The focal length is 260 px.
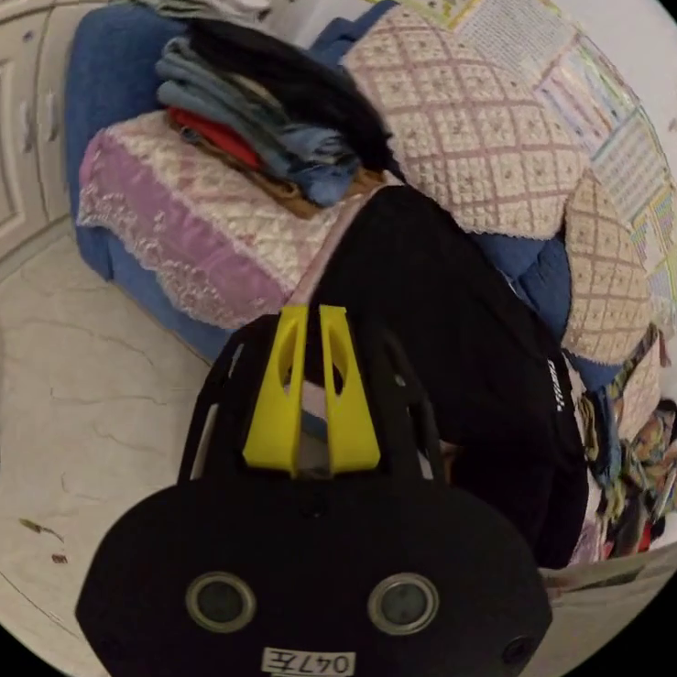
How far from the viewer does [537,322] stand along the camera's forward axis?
1040 mm

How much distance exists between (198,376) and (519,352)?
1.197 metres

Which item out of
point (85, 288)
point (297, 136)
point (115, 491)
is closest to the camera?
point (297, 136)

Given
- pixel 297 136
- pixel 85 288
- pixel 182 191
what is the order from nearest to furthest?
1. pixel 297 136
2. pixel 182 191
3. pixel 85 288

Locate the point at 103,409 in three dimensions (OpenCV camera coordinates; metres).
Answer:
(-0.846, 0.292, 0.681)

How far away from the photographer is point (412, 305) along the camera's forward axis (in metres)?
0.534

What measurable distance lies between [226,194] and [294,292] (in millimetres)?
236

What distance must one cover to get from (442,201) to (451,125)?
1.053 feet

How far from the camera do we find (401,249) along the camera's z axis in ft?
1.962

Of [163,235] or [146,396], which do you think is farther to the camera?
[146,396]

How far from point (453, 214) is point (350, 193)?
562 millimetres

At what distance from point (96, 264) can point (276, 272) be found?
85.3 centimetres

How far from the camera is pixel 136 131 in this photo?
1.077 ft

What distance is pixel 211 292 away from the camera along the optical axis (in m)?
0.456

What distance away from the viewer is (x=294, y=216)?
46.6 centimetres

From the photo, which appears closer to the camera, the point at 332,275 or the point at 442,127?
the point at 332,275

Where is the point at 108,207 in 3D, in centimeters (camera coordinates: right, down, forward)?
(-54.6, -29.7, 40.3)

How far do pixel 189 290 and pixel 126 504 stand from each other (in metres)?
0.839

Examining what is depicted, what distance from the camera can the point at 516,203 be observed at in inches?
33.93

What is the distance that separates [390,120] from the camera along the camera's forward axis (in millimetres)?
747

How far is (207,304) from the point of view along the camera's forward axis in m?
0.481

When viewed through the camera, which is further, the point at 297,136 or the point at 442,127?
the point at 442,127

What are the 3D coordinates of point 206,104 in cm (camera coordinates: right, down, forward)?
(-22.1, -39.6, 28.6)
